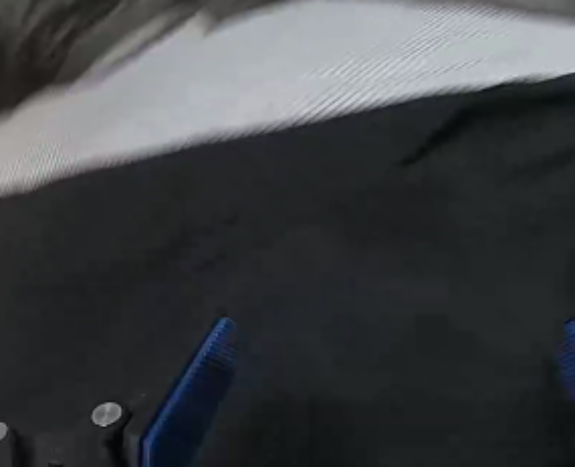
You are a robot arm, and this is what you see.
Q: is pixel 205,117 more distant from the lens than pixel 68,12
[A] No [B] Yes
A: A
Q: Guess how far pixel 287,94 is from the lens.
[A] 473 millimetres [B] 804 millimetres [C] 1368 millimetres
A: A
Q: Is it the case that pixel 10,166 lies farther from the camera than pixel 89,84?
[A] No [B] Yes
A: A
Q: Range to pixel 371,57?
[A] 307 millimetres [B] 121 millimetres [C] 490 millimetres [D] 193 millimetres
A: C
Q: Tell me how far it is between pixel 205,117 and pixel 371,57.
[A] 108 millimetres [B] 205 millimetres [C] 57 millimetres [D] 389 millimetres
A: B
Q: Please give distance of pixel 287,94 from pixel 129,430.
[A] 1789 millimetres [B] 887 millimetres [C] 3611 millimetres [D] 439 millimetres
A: D
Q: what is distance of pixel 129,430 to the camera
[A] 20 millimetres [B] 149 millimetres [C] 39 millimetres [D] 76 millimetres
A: D
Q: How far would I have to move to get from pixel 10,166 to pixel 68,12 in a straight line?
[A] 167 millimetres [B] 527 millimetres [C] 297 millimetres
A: C
